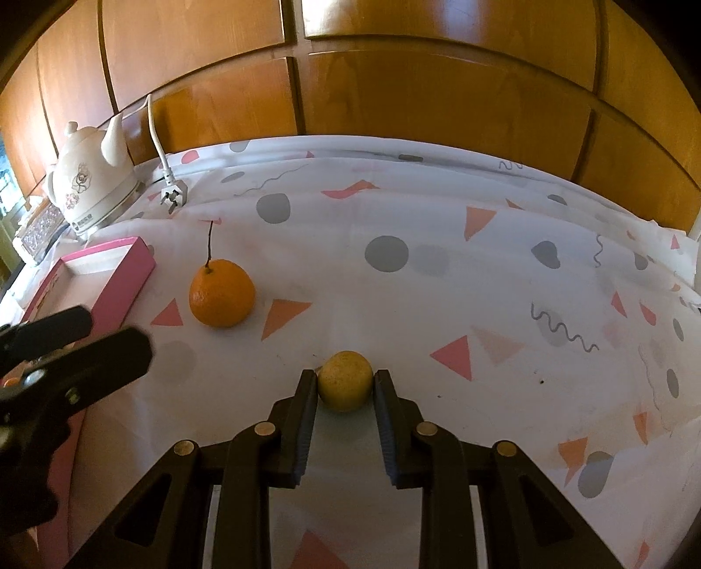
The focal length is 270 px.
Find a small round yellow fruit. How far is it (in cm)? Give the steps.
Location: (344, 387)
Endpoints: (342, 351), (349, 412)
Size in pixels = √((349 - 342)² + (412 - 351)²) = 61 px
Physical size ≈ 2.7 cm
Distance = focal length · physical size / size in pixels = 270 · 2.7 / 61 = 12.0 cm
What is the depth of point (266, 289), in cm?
16.9
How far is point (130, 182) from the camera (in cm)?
29.2
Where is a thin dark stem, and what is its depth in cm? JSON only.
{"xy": [209, 247], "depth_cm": 18.9}
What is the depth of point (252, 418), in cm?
11.6
